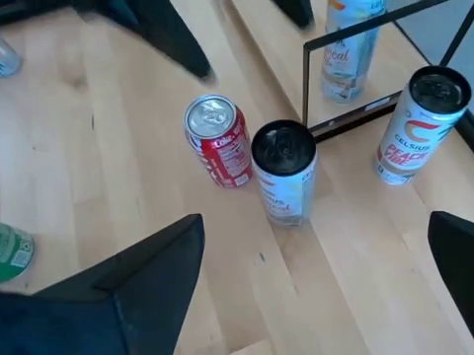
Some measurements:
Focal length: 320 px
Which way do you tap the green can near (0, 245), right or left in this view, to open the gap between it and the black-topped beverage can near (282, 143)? left
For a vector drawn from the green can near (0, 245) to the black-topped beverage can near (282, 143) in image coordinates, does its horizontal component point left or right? right
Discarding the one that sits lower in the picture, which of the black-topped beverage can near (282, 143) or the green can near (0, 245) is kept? the black-topped beverage can
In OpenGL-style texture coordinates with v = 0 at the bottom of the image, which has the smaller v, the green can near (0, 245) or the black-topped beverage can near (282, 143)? the green can
